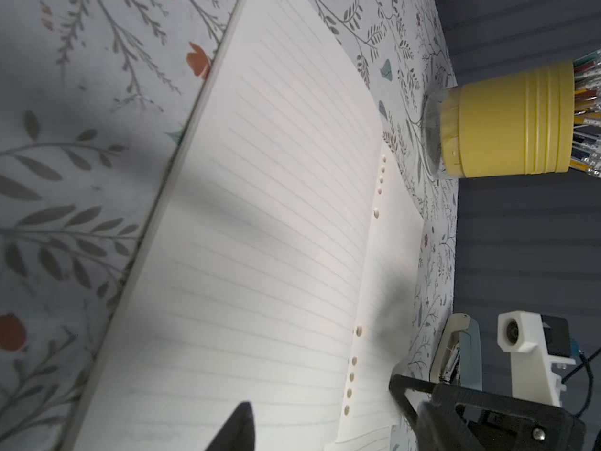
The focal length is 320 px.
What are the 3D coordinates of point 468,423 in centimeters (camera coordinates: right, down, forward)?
(10.9, 12.0, 19.3)

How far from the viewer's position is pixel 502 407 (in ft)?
0.598

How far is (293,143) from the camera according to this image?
0.170 m

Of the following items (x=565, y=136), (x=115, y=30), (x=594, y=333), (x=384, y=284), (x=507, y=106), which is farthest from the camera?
(x=594, y=333)

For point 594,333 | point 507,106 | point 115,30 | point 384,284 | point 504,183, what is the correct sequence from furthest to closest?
point 504,183 > point 594,333 > point 507,106 > point 384,284 > point 115,30

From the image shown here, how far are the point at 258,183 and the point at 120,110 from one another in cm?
5.8

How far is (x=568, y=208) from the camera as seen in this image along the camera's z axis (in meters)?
0.544

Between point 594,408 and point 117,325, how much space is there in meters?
0.681

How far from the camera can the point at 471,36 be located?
54.8 cm

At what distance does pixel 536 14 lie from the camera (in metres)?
0.484

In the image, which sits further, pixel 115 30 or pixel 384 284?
pixel 384 284

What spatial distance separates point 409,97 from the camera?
0.361 meters

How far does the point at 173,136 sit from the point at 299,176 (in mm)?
66

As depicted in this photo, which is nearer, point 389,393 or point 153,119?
point 153,119

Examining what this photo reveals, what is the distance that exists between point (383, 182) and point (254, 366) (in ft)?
0.606

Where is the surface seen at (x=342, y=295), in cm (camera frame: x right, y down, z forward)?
(2.8, 4.3, 20.8)

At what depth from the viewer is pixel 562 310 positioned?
51.3cm

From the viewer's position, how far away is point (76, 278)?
0.102 m

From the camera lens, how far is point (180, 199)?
126 millimetres

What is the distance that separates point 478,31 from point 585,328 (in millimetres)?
510

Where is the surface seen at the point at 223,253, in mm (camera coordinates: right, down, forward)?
(-31, 11, 138)

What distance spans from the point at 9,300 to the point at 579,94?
442 millimetres

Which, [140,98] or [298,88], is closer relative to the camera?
[140,98]
